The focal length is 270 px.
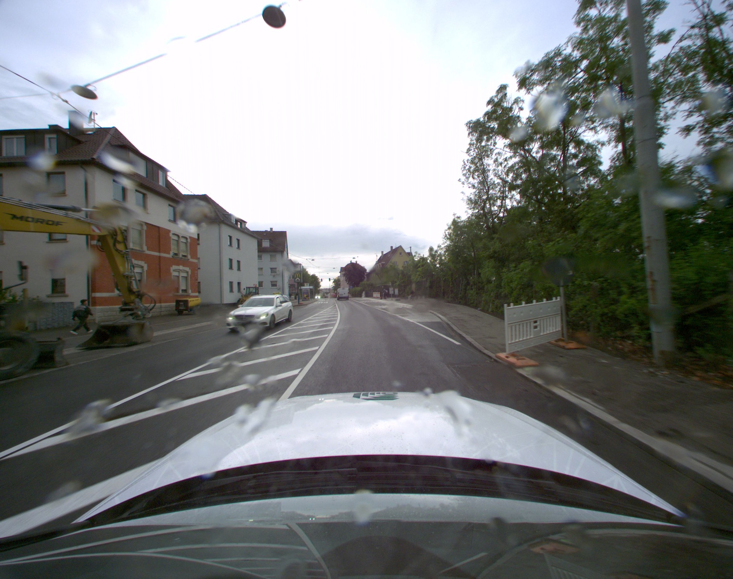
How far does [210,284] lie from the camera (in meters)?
32.0

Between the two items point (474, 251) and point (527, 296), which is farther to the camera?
point (474, 251)

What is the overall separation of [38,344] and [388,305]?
79.8ft

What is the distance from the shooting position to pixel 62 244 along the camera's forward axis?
16.9m

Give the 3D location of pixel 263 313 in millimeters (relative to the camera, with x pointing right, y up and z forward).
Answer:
(-4722, -1123, 12036)

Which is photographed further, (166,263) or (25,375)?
(166,263)

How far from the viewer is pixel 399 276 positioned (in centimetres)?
5316

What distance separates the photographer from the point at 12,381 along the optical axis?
5.47 m

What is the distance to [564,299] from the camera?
7376 mm

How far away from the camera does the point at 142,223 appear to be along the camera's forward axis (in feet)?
67.4

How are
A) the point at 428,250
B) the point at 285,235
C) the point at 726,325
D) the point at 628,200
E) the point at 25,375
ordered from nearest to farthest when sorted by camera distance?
1. the point at 726,325
2. the point at 25,375
3. the point at 628,200
4. the point at 428,250
5. the point at 285,235

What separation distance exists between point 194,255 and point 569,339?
29.8 metres

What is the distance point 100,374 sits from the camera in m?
5.58

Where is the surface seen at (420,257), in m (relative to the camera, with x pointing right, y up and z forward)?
(6.94, 4.36, 39.25)

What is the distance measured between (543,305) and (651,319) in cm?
194

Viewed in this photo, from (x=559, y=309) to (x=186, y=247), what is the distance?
94.9 feet

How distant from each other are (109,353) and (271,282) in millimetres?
47856

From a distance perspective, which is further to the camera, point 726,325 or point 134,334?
point 134,334

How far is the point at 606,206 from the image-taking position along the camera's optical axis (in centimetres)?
684

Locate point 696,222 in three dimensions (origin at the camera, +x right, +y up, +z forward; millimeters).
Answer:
(7243, 1428, 6112)

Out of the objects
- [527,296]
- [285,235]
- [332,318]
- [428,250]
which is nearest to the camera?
[527,296]

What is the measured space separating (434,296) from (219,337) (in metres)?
25.6

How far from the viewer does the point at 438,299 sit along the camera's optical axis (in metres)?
30.9
